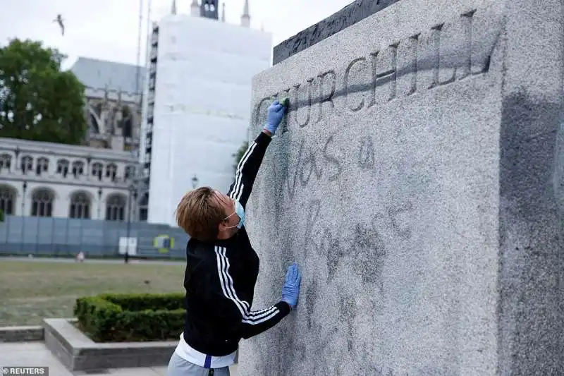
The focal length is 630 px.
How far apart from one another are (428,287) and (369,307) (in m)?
0.45

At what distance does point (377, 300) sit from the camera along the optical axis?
110 inches

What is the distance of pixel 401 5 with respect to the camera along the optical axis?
279 centimetres

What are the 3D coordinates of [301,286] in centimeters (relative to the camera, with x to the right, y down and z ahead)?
(11, 54, 344)

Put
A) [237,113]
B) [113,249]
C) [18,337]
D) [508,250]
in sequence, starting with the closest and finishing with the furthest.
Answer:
[508,250] → [18,337] → [113,249] → [237,113]

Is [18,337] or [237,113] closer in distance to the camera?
[18,337]

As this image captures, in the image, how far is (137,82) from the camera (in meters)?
72.9

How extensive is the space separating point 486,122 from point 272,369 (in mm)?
2155

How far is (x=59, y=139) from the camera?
58.5 metres

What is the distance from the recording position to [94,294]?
15.8m

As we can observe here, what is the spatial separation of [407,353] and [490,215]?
72cm

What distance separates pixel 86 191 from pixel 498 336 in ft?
193

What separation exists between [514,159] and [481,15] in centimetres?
56

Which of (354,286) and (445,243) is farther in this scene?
(354,286)

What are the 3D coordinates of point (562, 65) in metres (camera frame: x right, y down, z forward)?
(1.00, -0.44, 2.25)

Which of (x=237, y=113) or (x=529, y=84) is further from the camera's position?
(x=237, y=113)

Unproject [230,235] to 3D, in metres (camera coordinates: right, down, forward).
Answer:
(-0.25, 0.23, 3.01)

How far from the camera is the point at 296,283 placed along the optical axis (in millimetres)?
3412

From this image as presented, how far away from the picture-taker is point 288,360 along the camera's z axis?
355 cm

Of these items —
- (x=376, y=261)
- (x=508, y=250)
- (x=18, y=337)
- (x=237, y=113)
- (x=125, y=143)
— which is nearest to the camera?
(x=508, y=250)

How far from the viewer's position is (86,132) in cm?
6550

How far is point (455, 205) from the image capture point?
7.66 ft

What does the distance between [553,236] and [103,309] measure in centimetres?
617
